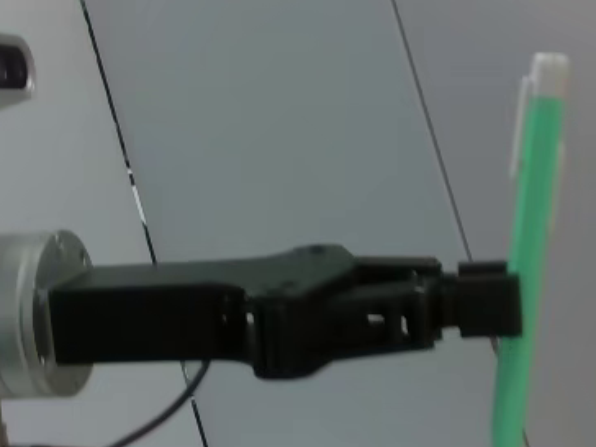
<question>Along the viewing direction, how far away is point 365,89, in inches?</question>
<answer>The camera is 29.2 inches from point 365,89.</answer>
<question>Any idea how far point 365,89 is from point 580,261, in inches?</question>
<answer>It's about 8.3 inches.</answer>
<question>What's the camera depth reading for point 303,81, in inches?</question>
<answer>Maybe 31.2 inches.</answer>
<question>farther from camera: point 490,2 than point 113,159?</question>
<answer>no</answer>
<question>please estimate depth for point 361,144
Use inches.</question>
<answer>Looks like 29.8 inches.</answer>
